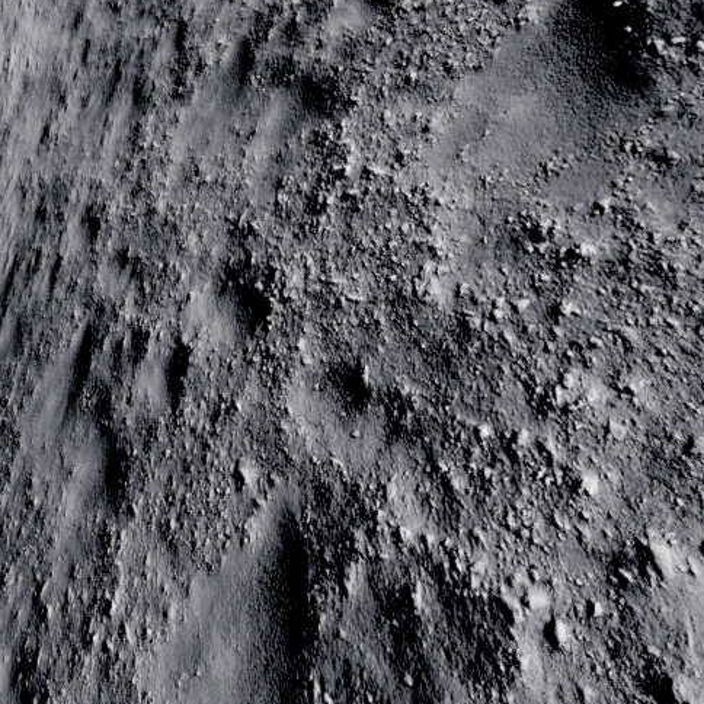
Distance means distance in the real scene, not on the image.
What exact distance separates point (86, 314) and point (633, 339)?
5.90m

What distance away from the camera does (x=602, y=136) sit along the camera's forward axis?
277 centimetres

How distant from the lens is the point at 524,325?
2.64 m

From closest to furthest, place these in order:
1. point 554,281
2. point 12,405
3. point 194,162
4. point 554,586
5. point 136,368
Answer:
point 554,586 < point 554,281 < point 136,368 < point 194,162 < point 12,405

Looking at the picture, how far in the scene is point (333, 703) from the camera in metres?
2.51

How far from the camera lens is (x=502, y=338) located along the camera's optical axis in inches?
106

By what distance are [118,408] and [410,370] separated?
10.9 feet

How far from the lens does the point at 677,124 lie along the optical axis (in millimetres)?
2563

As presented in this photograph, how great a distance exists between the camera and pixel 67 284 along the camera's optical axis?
6424 mm

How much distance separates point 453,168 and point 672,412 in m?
2.05

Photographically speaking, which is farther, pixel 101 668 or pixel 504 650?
pixel 101 668

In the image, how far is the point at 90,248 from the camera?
6.37 m

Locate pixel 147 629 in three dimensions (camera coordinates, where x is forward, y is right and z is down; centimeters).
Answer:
(343, -155, 210)

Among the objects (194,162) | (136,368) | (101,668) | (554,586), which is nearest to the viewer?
(554,586)

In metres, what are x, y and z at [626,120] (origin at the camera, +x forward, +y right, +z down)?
(2.72, 1.53, -1.31)

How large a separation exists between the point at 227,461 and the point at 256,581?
90cm

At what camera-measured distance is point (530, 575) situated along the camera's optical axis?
2224 millimetres

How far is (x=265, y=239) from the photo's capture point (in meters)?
4.20

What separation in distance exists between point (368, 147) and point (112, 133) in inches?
222

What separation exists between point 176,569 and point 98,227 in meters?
5.11

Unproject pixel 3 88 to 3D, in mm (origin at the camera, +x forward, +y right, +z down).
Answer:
(11742, -9194, -6957)

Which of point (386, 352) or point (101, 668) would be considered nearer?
point (386, 352)

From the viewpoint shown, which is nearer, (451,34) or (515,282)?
(515,282)
